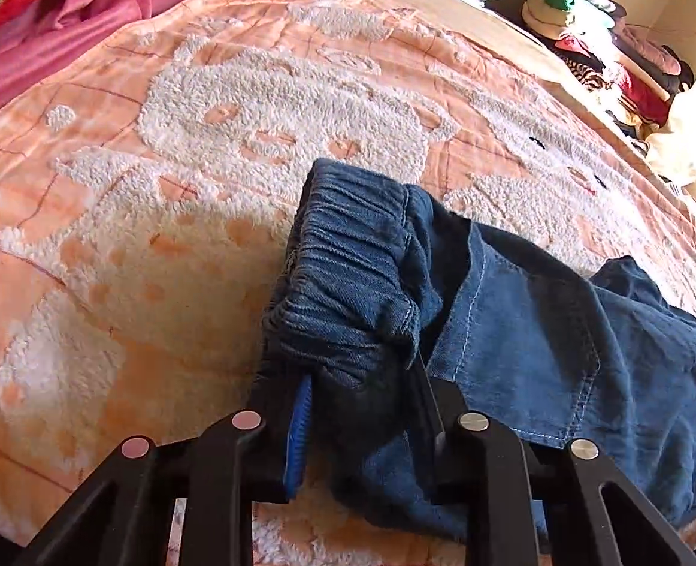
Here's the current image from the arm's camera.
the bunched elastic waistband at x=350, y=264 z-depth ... 4.6 inches
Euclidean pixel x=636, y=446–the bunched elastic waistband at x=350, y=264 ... 7.9 inches
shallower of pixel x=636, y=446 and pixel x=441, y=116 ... Pixel x=636, y=446
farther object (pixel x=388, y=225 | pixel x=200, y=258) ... Pixel x=200, y=258
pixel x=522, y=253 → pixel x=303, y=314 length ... 5.5 inches
